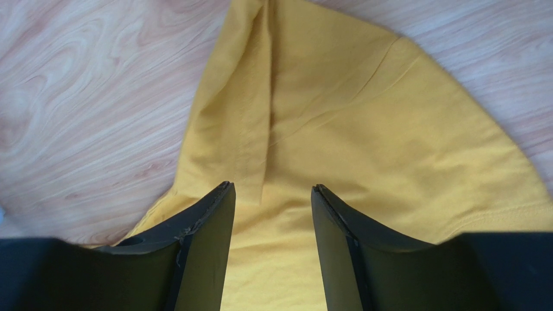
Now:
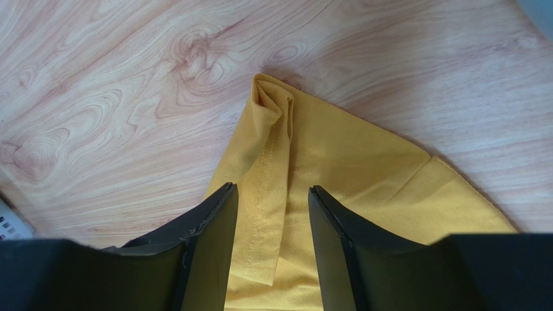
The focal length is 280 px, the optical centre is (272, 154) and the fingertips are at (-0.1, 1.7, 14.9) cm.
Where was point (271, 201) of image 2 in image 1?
[254, 111]
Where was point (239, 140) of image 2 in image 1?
[223, 37]
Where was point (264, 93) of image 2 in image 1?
out of view
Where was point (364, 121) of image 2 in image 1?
[337, 13]
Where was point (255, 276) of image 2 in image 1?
[243, 195]
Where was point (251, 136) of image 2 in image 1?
[235, 29]
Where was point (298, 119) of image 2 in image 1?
[278, 20]
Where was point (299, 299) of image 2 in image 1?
[287, 226]
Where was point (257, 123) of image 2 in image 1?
[240, 13]
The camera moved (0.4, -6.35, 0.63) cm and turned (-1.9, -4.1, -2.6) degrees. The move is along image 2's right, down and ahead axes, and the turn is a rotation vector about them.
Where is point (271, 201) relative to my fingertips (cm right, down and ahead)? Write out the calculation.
Same point in image 1: (254, 111)
Lens distortion: small
With the camera's turn undone = (254, 111) rotated by (1.9, 4.1, 2.6) degrees = (276, 101)
Parallax in y = 101 − 201 = -100 px
Pixels from centre = 101 − 154 = -53 px
Depth = (focal length × move down − pixels from centre × move ahead) / parallax = (280 × (-6.35) − (-53) × 0.63) / (-100) = (-1778 − (-33.39)) / (-100) = -1744.61 / (-100) = 17.4 cm
Right of the camera = (x − centre x) × depth / focal length = (271 − 272) × 17.4 / 280 = -0.1 cm
Down from the camera = (y − centre y) × depth / focal length = (201 − 154) × 17.4 / 280 = 2.9 cm
Offset = (right, down, depth) − fingertips = (-0.1, 2.9, 17.4) − (-0.1, 1.7, 14.9) = (0.0, 1.2, 2.5) cm
Would closing now pinch that exact spot? no
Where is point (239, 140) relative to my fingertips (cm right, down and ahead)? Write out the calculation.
Same point in image 1: (223, 37)
Lens distortion: small
With the camera's turn undone = (223, 37) rotated by (1.9, 4.1, 2.6) degrees = (248, 25)
Parallax in y = 25 − 140 = -115 px
Pixels from centre = 25 − 154 = -129 px
Depth = (focal length × move down − pixels from centre × move ahead) / parallax = (280 × (-6.35) − (-129) × 0.63) / (-115) = (-1778 − (-81.27)) / (-115) = -1696.73 / (-115) = 14.8 cm
Right of the camera = (x − centre x) × depth / focal length = (239 − 272) × 14.8 / 280 = -1.7 cm
Down from the camera = (y − centre y) × depth / focal length = (140 − 154) × 14.8 / 280 = -0.7 cm
Offset = (right, down, depth) − fingertips = (-1.7, -0.7, 14.8) − (-0.1, 1.7, 14.9) = (-1.6, -2.4, -0.1) cm
Would closing now pinch that exact spot? no
